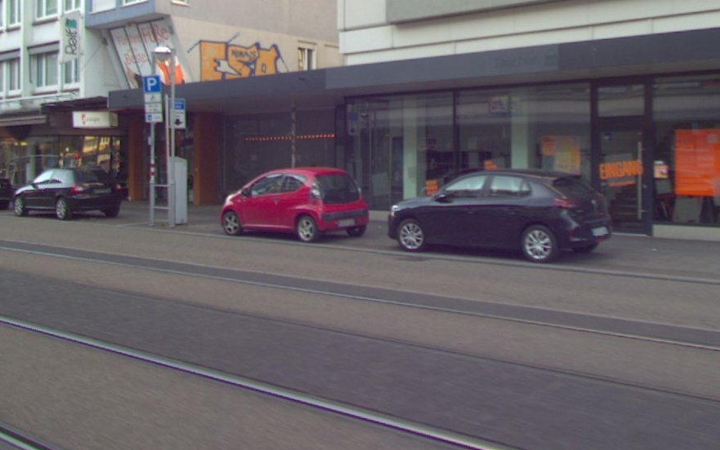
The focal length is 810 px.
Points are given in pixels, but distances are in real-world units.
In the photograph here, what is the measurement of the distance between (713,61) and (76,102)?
19.8m

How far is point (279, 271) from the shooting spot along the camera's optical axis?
463 inches

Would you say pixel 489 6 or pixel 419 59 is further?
pixel 419 59

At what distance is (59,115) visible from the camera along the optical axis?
95.1 ft

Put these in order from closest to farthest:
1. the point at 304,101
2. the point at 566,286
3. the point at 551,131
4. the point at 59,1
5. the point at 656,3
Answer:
1. the point at 566,286
2. the point at 656,3
3. the point at 551,131
4. the point at 304,101
5. the point at 59,1

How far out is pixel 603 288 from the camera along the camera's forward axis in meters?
10.4

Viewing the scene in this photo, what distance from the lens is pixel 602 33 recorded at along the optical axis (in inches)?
656

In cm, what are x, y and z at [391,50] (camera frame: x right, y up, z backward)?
(80, 427, -2019)

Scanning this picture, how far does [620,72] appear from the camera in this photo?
15680 millimetres

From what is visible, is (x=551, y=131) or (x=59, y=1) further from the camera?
(x=59, y=1)

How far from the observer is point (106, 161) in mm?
35158

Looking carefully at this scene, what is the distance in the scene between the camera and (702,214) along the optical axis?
60.2ft

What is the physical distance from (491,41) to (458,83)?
4.08 ft

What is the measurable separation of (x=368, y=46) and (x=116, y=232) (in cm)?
769

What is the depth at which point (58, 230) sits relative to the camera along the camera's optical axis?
1997 cm

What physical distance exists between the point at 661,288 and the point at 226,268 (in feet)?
19.9

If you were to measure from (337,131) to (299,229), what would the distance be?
888 cm

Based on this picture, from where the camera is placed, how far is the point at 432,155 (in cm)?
2301

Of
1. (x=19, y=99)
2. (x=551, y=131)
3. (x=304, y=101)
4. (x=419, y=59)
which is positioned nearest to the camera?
(x=419, y=59)

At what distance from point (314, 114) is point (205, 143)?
15.9 ft

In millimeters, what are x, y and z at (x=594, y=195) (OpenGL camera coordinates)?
(3791, 481, -13246)

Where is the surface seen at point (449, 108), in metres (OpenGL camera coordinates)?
(2.57, 3.28, -23.28)

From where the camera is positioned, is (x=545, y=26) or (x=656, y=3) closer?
(x=656, y=3)
